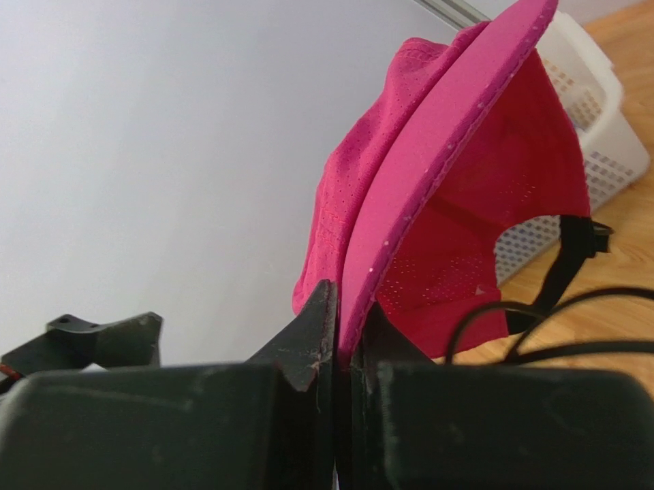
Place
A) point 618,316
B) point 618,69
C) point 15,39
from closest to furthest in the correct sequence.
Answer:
point 618,316
point 618,69
point 15,39

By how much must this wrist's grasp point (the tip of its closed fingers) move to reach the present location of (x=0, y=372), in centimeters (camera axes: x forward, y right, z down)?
(19.1, -25.3, 8.0)

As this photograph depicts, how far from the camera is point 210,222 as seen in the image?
708mm

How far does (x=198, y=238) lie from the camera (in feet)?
2.327

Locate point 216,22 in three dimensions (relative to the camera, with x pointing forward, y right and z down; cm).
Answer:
(64.3, -15.9, -32.4)

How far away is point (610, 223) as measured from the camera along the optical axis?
0.430 meters

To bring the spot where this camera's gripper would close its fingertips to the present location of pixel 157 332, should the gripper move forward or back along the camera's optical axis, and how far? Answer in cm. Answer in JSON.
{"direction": "forward", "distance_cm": 19.7}

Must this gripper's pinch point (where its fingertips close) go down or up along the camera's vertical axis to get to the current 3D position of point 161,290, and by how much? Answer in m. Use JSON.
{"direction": "down", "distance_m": 0.057}

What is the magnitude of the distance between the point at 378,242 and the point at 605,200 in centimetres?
44.0

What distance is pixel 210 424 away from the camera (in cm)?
3.2

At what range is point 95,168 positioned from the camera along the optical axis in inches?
25.92

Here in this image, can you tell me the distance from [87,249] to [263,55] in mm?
397

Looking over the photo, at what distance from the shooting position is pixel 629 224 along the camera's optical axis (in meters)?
0.408

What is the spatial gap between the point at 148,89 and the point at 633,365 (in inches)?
26.70

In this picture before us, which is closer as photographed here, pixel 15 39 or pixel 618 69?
pixel 618 69

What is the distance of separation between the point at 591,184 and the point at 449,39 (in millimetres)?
425

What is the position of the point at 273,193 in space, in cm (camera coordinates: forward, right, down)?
(71.7, -8.5, -8.3)

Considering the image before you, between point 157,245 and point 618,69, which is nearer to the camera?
point 618,69

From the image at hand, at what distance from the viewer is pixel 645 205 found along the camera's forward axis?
40.0 centimetres

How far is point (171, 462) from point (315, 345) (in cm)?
6.0

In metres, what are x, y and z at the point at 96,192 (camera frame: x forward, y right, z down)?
(0.667, -0.341, -0.077)

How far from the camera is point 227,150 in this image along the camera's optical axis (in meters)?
0.688

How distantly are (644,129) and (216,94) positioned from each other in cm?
55.6

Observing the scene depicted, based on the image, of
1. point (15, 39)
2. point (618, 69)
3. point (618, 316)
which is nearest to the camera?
point (618, 316)

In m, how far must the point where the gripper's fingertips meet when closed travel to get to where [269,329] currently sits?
0.638

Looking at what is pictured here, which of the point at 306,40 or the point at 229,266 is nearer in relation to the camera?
the point at 306,40

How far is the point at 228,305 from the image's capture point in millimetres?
742
